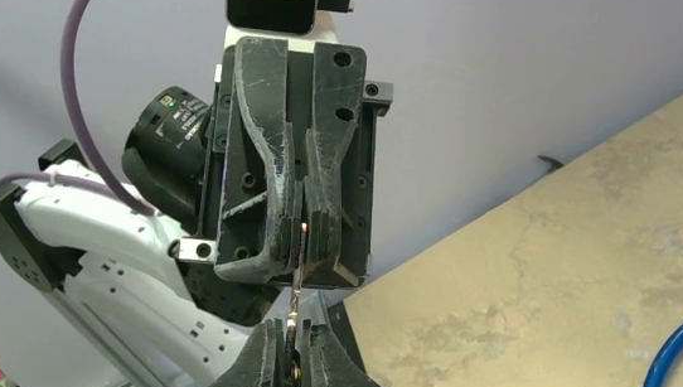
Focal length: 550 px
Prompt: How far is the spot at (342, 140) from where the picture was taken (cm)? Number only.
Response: 19.5

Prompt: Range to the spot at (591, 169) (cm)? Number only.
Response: 75.7

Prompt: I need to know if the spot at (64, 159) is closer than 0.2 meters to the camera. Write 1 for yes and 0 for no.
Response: 0

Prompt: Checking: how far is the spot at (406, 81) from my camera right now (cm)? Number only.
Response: 74.7

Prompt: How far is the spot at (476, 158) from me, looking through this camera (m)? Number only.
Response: 0.807

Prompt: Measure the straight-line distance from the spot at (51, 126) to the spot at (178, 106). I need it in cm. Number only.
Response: 47.6

